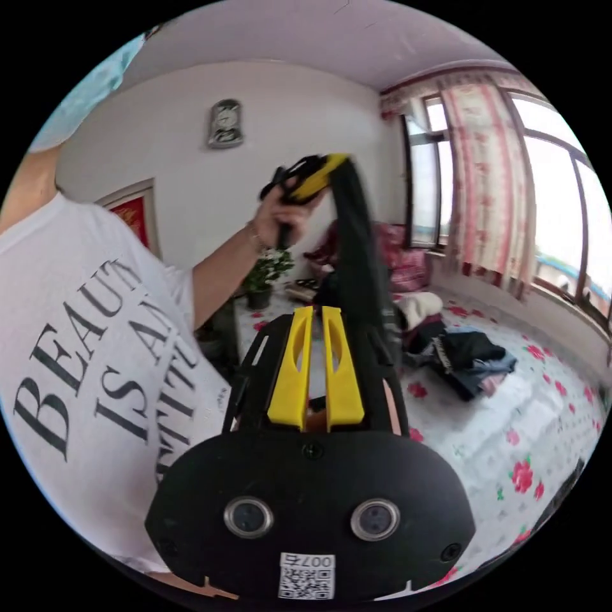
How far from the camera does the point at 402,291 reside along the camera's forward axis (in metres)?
1.438

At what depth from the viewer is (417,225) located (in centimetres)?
144.3

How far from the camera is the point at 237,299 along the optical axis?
4.635 ft

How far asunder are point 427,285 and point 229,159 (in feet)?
7.170

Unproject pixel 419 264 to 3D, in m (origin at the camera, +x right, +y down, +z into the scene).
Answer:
(1.094, -0.460, 1.514)

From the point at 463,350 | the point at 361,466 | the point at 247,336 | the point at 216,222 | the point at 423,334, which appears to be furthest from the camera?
the point at 216,222

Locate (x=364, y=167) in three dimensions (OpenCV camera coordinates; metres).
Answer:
(0.587, -1.469, 1.412)

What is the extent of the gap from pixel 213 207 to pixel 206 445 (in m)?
1.601

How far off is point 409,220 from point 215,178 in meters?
1.693

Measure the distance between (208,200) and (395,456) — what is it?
5.428 ft

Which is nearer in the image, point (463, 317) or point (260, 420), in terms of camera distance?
point (260, 420)

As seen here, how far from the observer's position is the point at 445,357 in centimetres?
50.8

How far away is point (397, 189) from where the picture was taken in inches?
63.36

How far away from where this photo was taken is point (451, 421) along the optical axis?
0.419 meters

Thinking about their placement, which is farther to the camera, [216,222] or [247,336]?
[216,222]

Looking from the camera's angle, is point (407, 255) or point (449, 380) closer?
point (449, 380)

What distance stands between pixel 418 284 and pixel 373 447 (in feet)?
6.137

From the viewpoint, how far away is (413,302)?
0.684 metres

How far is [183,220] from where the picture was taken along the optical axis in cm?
112.1

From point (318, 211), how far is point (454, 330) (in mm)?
1447

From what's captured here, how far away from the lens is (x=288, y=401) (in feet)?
0.210

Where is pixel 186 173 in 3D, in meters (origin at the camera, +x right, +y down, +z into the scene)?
(-0.959, -1.100, 0.962)

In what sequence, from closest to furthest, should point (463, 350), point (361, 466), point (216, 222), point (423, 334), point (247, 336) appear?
point (361, 466) → point (463, 350) → point (423, 334) → point (247, 336) → point (216, 222)
